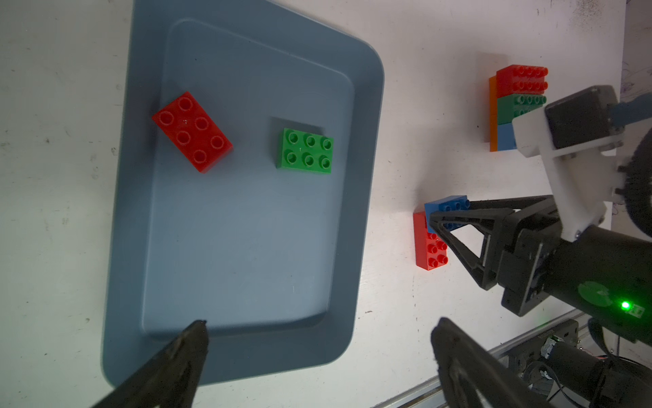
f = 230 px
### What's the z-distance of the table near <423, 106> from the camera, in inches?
11 inches.

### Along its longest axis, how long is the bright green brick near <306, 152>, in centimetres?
5 centimetres.

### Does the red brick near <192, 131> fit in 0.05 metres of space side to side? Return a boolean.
True

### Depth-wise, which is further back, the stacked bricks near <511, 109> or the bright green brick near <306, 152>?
The stacked bricks.

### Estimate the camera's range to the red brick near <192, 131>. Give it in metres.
0.17 metres.

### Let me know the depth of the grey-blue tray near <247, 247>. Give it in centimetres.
21 centimetres.

